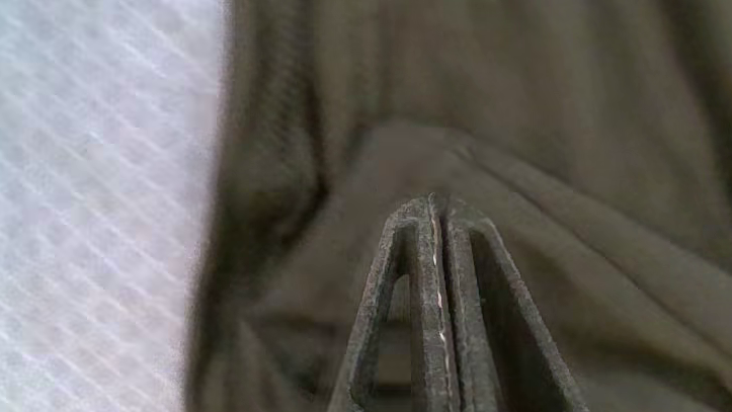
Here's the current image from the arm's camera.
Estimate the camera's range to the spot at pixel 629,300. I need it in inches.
About 5.5 in.
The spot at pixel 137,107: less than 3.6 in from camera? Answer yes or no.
no
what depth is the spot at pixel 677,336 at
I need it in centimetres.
Estimated at 13.9 cm.
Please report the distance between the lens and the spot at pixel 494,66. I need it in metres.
About 0.145 m.
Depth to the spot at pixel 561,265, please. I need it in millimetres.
Roughly 141 mm from the viewpoint.
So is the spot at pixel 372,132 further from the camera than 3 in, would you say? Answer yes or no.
yes
